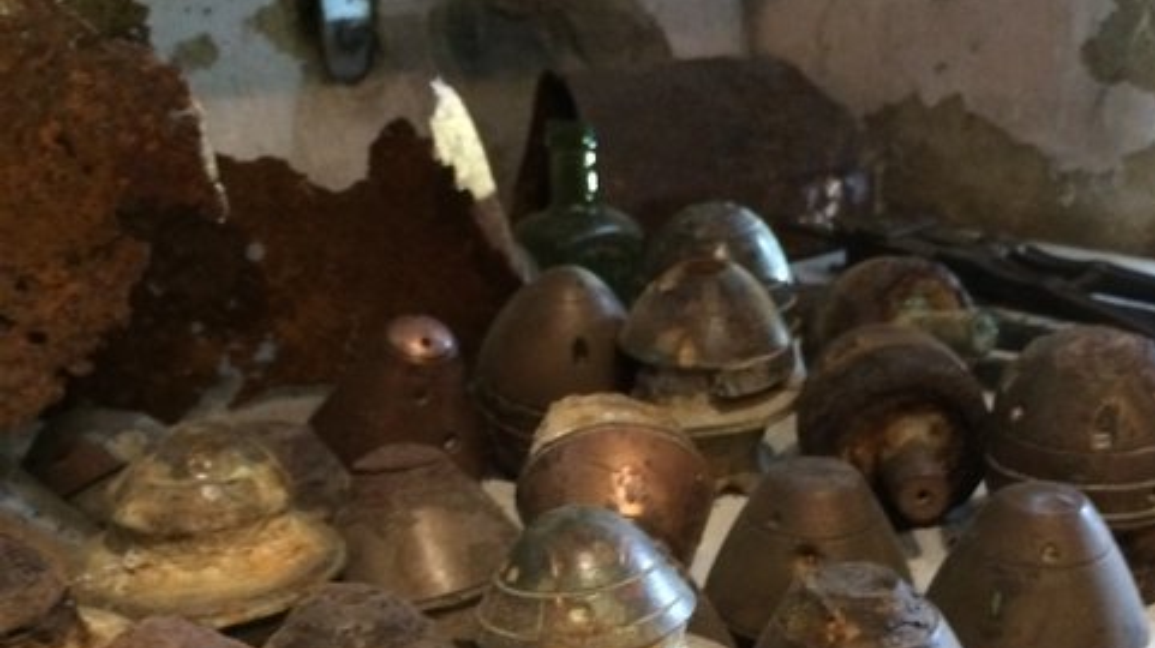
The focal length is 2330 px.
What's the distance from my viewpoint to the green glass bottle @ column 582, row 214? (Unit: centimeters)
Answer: About 85.6 centimeters.
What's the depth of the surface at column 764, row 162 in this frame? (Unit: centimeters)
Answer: About 96.3 centimeters.
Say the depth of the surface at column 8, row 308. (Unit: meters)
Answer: About 0.631 meters.
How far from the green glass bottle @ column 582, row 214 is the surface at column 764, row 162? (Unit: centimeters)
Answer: About 13.2 centimeters.
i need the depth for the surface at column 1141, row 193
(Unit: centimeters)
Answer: About 98.3 centimeters.
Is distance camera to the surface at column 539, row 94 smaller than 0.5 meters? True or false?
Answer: False.
